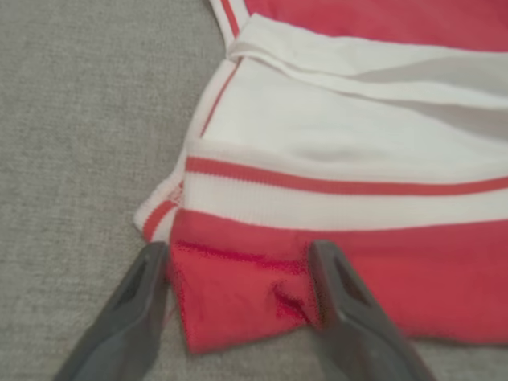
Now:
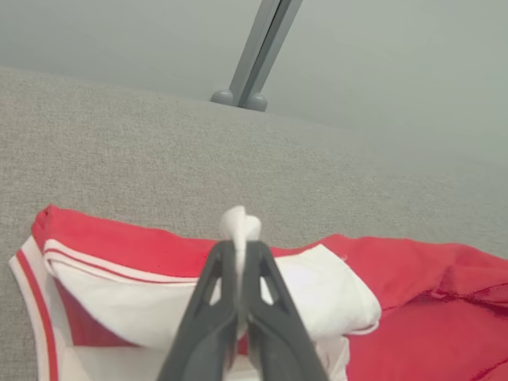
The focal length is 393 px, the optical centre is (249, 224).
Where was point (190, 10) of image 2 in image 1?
out of view
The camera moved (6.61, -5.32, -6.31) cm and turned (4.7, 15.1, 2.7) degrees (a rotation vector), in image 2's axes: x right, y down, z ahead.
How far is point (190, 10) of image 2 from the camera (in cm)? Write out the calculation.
Match in image 1: out of view, so can't triangulate
Depth ≈ 59.5 cm
